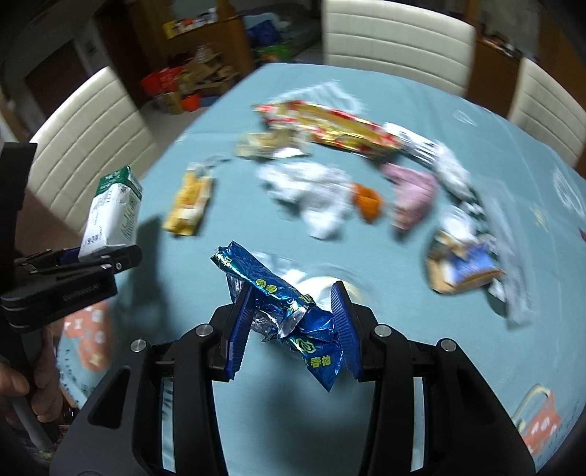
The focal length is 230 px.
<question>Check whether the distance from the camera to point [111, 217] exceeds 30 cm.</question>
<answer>no</answer>
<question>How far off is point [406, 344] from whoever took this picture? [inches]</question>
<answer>approximately 2.5 in</answer>
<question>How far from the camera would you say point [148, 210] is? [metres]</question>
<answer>approximately 0.259 m</answer>
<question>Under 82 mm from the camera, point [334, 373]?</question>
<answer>no</answer>
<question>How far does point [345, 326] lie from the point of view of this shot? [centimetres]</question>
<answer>approximately 8.4 cm</answer>
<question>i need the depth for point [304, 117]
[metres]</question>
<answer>approximately 0.285 m</answer>
